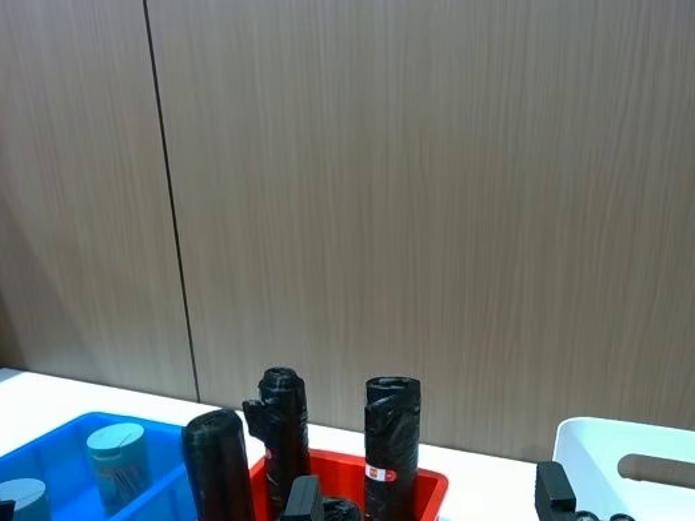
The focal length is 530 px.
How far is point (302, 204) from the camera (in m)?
0.609
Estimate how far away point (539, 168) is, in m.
0.521
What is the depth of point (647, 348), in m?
0.541
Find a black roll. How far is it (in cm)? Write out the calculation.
Location: (212, 439)
Edges: (197, 519), (253, 513)
Size in the image = √((253 − 197)² + (519 − 513)²) = 56 px
Physical size ≈ 3.8 cm
Depth = focal length × physical size / size in the image = 530 × 3.8 / 56 = 36.0 cm
